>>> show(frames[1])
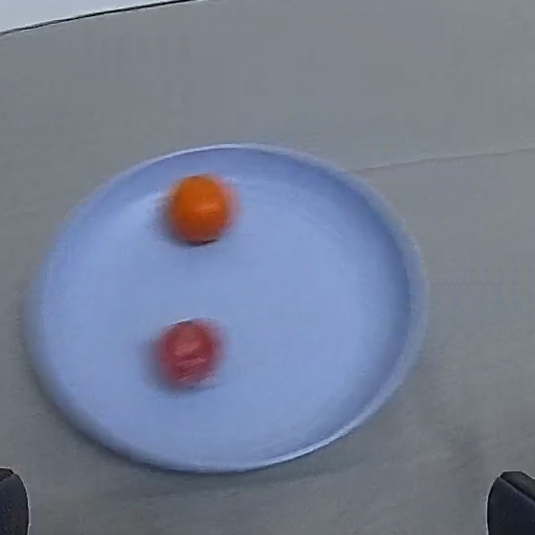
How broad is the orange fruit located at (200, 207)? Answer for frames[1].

38 mm.

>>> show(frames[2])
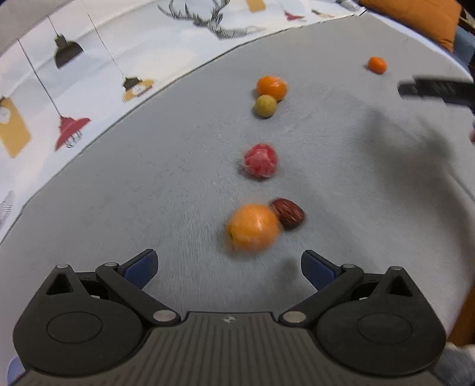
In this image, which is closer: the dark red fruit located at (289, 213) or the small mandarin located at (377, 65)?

The dark red fruit.

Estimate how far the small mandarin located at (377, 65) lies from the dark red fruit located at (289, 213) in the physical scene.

352 mm.

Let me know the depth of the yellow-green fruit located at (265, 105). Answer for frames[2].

236 mm.

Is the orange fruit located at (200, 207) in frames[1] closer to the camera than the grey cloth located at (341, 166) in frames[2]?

No.

